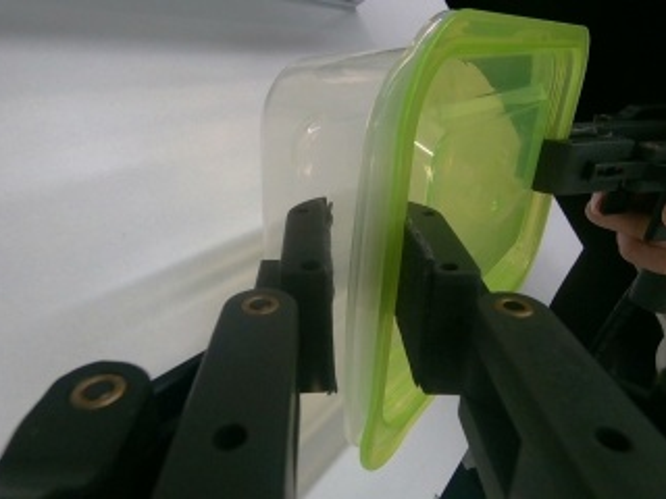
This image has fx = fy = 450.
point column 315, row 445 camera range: 18.1cm
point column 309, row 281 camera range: 8.2cm
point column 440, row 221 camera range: 10.3cm
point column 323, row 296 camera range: 8.2cm
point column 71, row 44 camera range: 17.2cm
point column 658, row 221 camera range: 21.6cm
